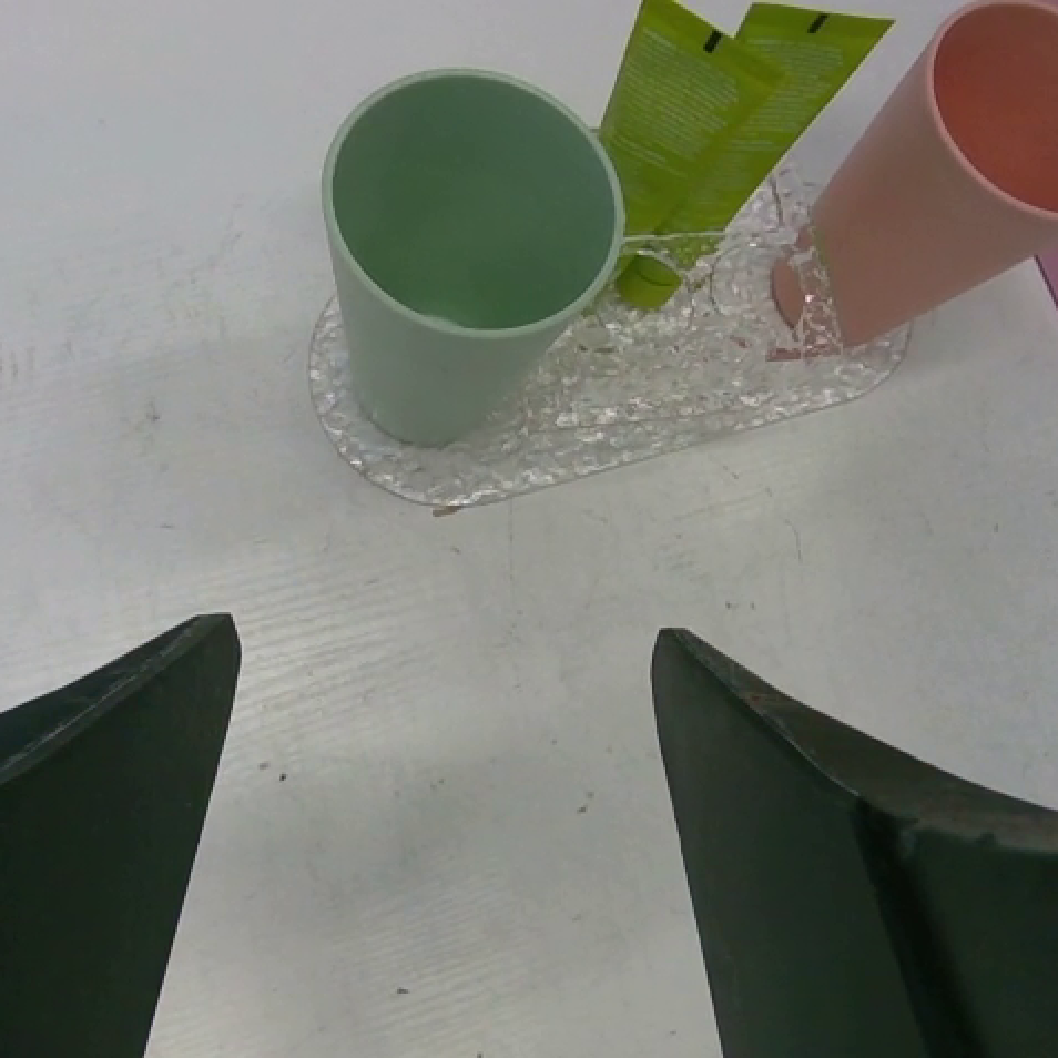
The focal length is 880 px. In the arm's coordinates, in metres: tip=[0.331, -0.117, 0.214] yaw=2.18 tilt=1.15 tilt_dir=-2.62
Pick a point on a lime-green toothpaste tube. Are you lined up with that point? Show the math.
Lime-green toothpaste tube: at (817, 49)
Where the gripper would land if it went straight down: (369, 713)
Offset right in the picture ≈ 0.118 m
Offset up in the picture ≈ 0.191 m
Picture right, in the arm's axes = (cos(yaw), sin(yaw)) = (cos(2.18), sin(2.18)) = (-0.572, 0.820)
Picture up, in the arm's axes = (-sin(yaw), cos(yaw)) = (-0.820, -0.572)
Move = offset right × picture right + offset up × picture up = 0.118 × (-0.572, 0.820) + 0.191 × (-0.820, -0.572) = (-0.224, -0.012) m
New position = tip + move = (0.331, -0.117) + (-0.224, -0.012) = (0.107, -0.129) m
Length of the move = √((-0.224)² + (-0.012)²) = 0.224 m
Lined up (within 0.02 m)? 0.224 ≥ 0.02, so no
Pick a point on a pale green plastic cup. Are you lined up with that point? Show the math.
Pale green plastic cup: at (471, 198)
Where the gripper would land if it went straight down: (369, 713)
Offset right in the picture ≈ 0.023 m
Offset up in the picture ≈ 0.172 m
Picture right, in the arm's axes = (cos(yaw), sin(yaw)) = (cos(2.18), sin(2.18)) = (-0.572, 0.820)
Picture up, in the arm's axes = (-sin(yaw), cos(yaw)) = (-0.820, -0.572)
Move = offset right × picture right + offset up × picture up = 0.023 × (-0.572, 0.820) + 0.172 × (-0.820, -0.572) = (-0.154, -0.080) m
New position = tip + move = (0.331, -0.117) + (-0.154, -0.080) = (0.177, -0.197) m
Length of the move = √((-0.154)² + (-0.080)²) = 0.174 m
Lined up (within 0.02 m)? 0.174 ≥ 0.02, so no
